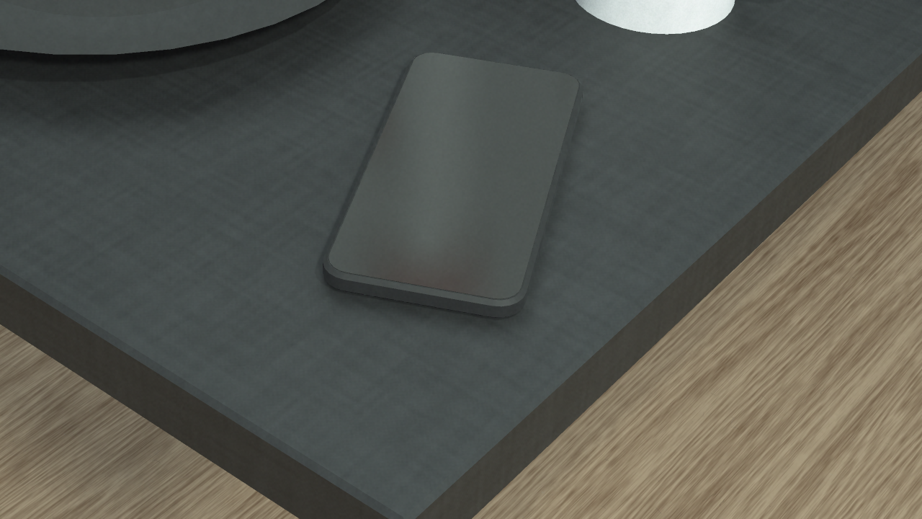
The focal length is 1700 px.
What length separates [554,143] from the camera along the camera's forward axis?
2.129ft

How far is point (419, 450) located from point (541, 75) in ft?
0.686

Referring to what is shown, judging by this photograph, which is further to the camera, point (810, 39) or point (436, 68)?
point (810, 39)

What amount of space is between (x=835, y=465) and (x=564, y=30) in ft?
2.786

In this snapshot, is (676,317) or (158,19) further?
(158,19)

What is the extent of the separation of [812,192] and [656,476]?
0.796 meters

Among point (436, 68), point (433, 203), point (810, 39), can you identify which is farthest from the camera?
point (810, 39)

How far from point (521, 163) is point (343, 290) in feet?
0.309

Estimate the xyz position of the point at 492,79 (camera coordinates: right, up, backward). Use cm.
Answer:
(1.3, 7.2, -68.1)

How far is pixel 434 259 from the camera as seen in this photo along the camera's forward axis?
59.1 cm

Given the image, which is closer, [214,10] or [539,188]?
[539,188]

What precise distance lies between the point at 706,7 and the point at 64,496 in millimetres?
860

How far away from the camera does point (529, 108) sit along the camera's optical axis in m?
0.666

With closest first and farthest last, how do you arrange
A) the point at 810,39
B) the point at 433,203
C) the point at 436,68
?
the point at 433,203, the point at 436,68, the point at 810,39

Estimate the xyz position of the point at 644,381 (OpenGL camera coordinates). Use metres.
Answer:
(0.167, -0.111, -1.549)

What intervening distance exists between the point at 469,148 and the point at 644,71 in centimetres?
10.3

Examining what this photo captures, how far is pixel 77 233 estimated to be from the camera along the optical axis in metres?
0.605

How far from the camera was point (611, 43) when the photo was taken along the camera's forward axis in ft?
2.368

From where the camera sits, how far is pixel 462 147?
0.644m

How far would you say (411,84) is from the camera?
0.675 meters

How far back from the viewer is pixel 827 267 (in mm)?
1691

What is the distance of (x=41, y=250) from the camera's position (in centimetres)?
59.7

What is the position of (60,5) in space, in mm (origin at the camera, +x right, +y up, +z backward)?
(-169, 107, -715)
